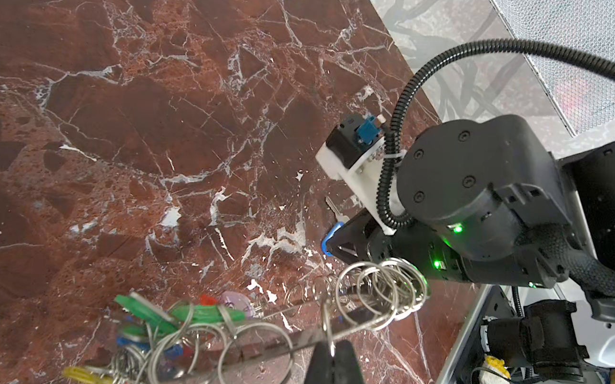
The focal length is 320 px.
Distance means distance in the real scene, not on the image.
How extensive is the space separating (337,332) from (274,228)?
0.179 metres

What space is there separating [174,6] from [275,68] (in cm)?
13.7

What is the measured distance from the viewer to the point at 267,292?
1.124 ft

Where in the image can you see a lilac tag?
(235,301)

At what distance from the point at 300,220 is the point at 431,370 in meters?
0.258

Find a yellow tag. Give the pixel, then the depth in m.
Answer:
[86, 375], 0.252 m

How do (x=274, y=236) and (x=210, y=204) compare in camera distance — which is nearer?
(x=210, y=204)

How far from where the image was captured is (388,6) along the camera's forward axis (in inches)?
27.93

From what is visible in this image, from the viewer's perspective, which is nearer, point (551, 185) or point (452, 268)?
point (551, 185)

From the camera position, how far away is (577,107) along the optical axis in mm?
503

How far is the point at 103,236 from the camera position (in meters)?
0.286

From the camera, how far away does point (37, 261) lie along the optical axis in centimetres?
26.0

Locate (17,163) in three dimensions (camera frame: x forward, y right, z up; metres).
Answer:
(0.273, -0.226, 0.022)

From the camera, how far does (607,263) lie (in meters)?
0.164

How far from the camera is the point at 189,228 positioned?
32.3 centimetres

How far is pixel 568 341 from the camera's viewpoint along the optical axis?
14.70 inches

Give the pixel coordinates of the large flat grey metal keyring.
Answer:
(255, 350)

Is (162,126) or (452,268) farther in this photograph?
(162,126)

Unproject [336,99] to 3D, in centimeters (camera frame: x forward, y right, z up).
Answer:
(50.1, 4.8, 13.8)

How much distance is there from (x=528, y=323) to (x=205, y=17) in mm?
578
